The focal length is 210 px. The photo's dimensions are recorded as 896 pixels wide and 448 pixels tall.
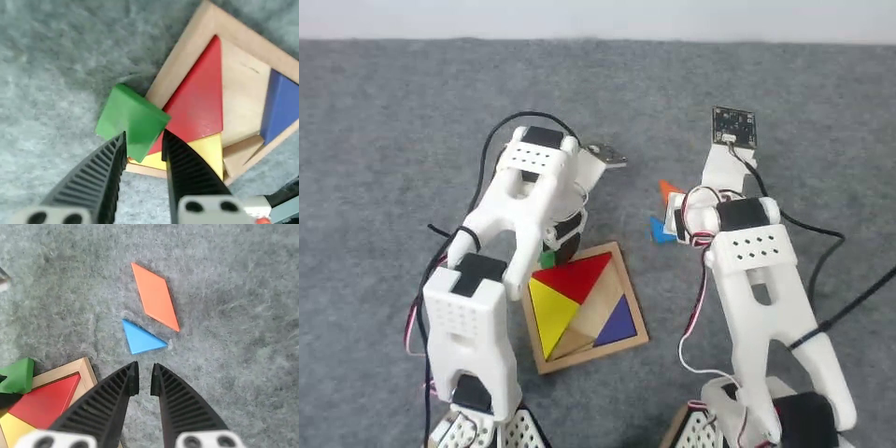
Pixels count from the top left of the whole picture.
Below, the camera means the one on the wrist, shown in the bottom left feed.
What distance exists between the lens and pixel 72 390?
20.1cm

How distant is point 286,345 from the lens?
18.1 cm

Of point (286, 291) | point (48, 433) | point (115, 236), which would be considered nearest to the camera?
point (48, 433)

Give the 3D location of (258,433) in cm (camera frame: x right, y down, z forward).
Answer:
(9.2, 8.6, 18.6)

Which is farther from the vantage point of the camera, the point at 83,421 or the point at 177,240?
the point at 177,240

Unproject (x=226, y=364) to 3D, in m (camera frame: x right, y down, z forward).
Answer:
(0.065, 0.026, 0.189)

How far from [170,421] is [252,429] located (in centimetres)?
13.7

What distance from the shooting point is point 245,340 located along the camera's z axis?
0.610 feet

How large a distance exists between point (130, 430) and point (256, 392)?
0.121m

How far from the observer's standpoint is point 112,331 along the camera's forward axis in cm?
20.2

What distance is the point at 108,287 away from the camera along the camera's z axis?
0.662 ft

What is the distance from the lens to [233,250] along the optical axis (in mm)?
186

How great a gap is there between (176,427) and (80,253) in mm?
187

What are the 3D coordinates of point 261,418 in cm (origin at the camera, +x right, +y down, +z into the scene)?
(9.4, 7.3, 18.5)

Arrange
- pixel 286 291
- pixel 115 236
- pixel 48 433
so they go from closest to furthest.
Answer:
pixel 48 433 → pixel 286 291 → pixel 115 236

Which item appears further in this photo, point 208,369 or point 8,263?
point 8,263

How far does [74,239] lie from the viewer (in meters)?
0.206

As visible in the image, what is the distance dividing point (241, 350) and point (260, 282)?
0.060m

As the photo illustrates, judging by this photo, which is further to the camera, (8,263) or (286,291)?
(8,263)

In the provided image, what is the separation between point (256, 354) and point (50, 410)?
7.82 inches

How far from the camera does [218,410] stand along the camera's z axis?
191mm

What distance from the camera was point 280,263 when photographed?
0.592 feet

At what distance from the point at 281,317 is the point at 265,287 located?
0.094 feet
